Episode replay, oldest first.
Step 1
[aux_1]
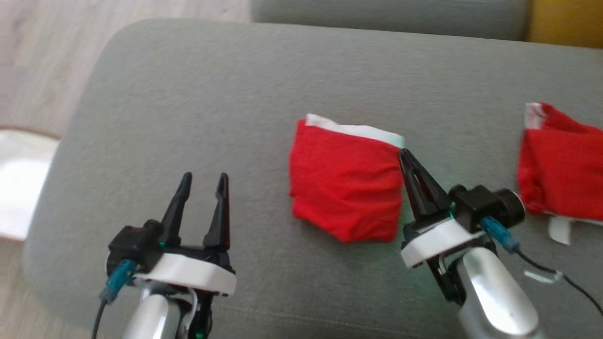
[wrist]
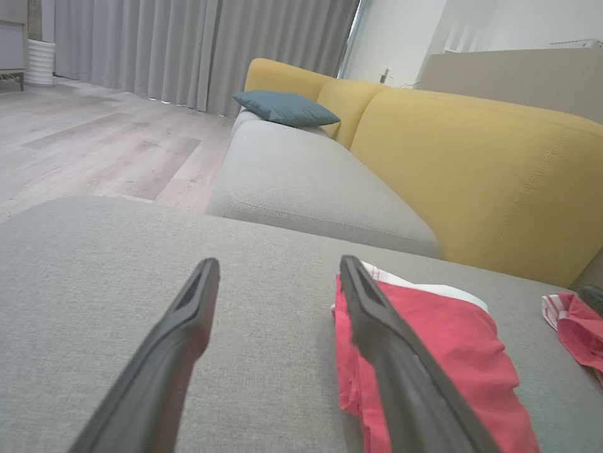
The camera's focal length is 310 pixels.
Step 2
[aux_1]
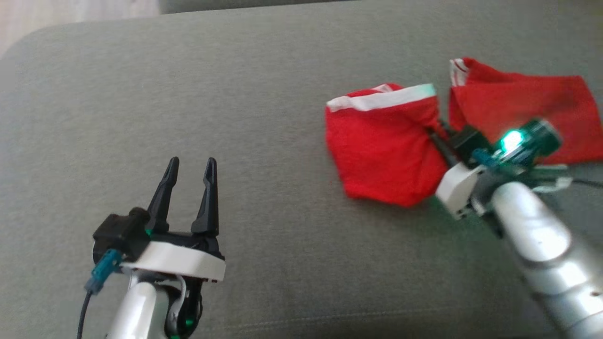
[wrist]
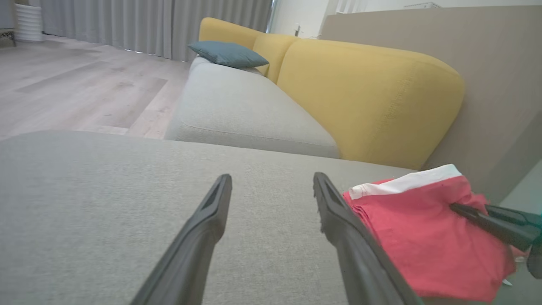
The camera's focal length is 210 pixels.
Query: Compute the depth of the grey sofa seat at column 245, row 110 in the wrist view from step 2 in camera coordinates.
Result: Around 0.68 m.
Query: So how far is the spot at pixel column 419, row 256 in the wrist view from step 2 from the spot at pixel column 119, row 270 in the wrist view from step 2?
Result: Somewhere around 0.30 m.
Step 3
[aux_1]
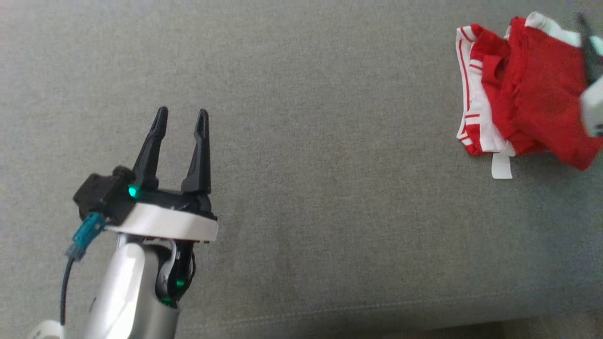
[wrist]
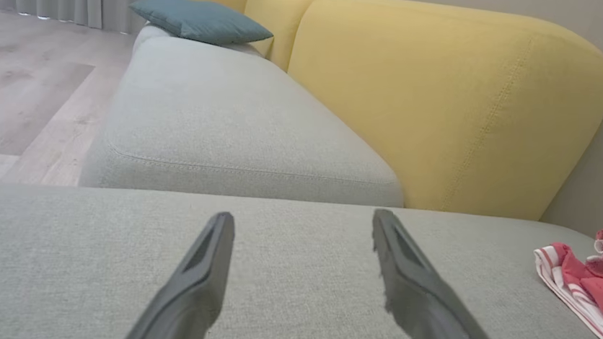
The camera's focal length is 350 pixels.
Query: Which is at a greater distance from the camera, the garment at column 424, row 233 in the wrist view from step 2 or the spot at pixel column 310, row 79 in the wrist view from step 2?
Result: The spot at pixel column 310, row 79 in the wrist view from step 2 is the farther one.
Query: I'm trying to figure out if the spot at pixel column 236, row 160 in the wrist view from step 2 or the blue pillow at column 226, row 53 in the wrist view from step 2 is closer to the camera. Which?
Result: Looks like the spot at pixel column 236, row 160 in the wrist view from step 2.
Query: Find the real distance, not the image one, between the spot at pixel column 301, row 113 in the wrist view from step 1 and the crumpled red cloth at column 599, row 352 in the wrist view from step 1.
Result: Close to 1.57 m.
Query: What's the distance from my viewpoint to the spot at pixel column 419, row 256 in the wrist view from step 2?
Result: The spot at pixel column 419, row 256 in the wrist view from step 2 sits about 0.22 m away.
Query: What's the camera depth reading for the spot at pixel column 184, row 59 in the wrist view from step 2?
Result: That's 3.29 m.
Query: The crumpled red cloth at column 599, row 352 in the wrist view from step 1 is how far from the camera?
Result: Looks like 0.35 m.
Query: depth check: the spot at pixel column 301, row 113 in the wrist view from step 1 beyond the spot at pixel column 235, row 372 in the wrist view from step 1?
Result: yes
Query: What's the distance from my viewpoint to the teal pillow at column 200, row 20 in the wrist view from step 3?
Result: Depth: 1.49 m.
